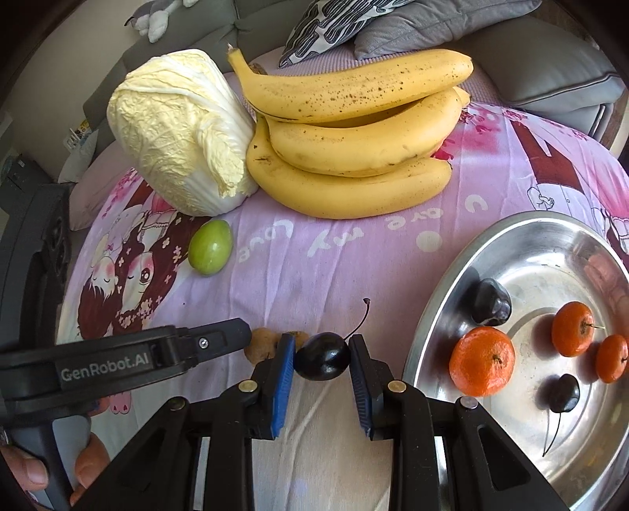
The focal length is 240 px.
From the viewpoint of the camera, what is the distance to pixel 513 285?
129 millimetres

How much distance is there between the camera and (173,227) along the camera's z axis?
0.252m

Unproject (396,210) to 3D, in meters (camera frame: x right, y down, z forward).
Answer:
(0.061, -0.052, 0.178)

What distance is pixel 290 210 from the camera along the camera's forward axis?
202mm

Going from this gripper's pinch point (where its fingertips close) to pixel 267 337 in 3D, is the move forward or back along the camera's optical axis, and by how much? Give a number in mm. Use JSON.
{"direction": "forward", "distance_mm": 23}

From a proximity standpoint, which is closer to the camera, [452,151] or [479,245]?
[479,245]

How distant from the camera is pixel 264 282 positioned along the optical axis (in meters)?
0.185

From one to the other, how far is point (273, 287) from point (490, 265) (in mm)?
154

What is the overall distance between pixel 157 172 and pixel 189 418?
16.5 centimetres

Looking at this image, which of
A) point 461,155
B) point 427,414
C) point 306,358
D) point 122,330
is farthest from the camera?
point 122,330

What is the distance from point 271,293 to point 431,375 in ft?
0.410

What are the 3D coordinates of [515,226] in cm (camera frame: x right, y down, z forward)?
(12.5, -3.2, 11.3)

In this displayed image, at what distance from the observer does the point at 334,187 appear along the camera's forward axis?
0.171 meters

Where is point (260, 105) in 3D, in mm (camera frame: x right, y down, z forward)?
(-41, -119, 133)

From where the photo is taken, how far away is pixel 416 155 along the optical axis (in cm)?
14.3

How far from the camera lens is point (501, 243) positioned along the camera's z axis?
0.390ft

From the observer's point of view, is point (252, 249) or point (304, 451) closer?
point (304, 451)

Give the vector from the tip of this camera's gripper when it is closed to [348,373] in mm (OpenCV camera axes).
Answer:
(18, 24, 14)

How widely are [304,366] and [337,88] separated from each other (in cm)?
16.5

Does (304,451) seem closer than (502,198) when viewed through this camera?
Yes

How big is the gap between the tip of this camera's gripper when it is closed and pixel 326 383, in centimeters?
3.6

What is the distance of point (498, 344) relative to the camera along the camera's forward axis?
0.097m

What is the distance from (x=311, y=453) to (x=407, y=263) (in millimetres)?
145

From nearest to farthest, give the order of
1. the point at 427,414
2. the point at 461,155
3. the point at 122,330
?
the point at 427,414 → the point at 461,155 → the point at 122,330

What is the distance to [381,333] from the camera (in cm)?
14.7

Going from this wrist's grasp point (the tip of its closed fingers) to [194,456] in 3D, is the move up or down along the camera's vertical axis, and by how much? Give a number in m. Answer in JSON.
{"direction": "down", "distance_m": 0.021}

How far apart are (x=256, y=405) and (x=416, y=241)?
146 millimetres
